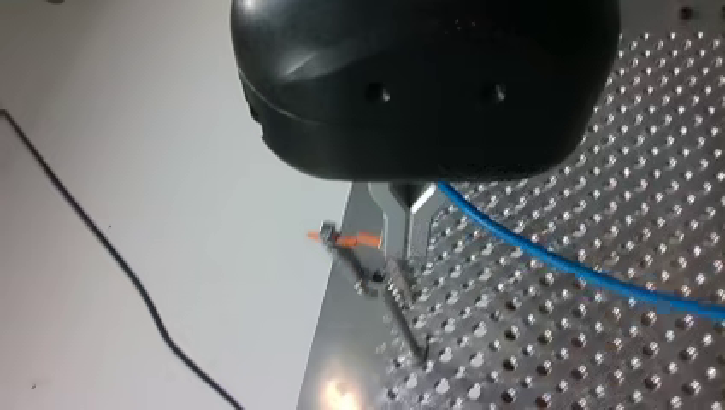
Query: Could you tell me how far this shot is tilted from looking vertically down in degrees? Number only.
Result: 35
